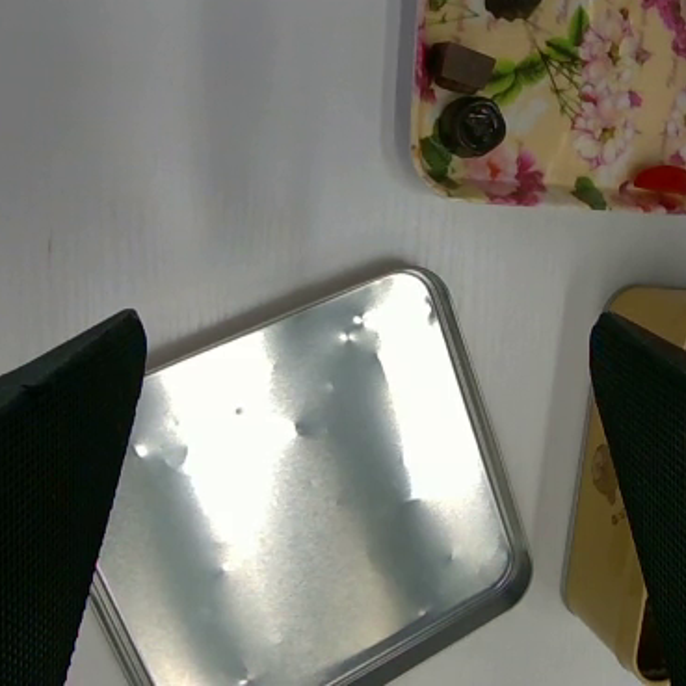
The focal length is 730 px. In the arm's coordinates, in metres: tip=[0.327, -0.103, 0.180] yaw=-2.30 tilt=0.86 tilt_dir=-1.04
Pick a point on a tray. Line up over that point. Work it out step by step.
Tray: pixel (647, 64)
Going straight down, the gripper lands at: (240, 260)
Gap right in the image ≈ 0.198 m
Gap up in the image ≈ 0.090 m
Image right, in the arm's axes = (cos(yaw), sin(yaw)) = (cos(-2.30), sin(-2.30)) = (-0.666, -0.746)
Image up, in the arm's axes = (-sin(yaw), cos(yaw)) = (0.746, -0.666)
Move = gap right · image right + gap up · image up = 0.198 · (-0.666, -0.746) + 0.090 · (0.746, -0.666) = (-0.065, -0.208) m
Goal = tip + move = (0.327, -0.103) + (-0.065, -0.208) = (0.262, -0.311) m
Length of the move = √((-0.065)² + (-0.208)²) = 0.218 m
Lined up already (within 0.02 m)? 0.218 ≥ 0.02, so no
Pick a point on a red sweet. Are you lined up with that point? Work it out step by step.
Red sweet: pixel (664, 179)
Going straight down, the gripper lands at: (240, 260)
Gap right in the image ≈ 0.208 m
Gap up in the image ≈ 0.034 m
Image right, in the arm's axes = (cos(yaw), sin(yaw)) = (cos(-2.30), sin(-2.30)) = (-0.666, -0.746)
Image up, in the arm's axes = (-sin(yaw), cos(yaw)) = (0.746, -0.666)
Move = gap right · image right + gap up · image up = 0.208 · (-0.666, -0.746) + 0.034 · (0.746, -0.666) = (-0.113, -0.178) m
Goal = tip + move = (0.327, -0.103) + (-0.113, -0.178) = (0.214, -0.281) m
Length of the move = √((-0.113)² + (-0.178)²) = 0.211 m
Lined up (within 0.02 m)? 0.211 ≥ 0.02, so no
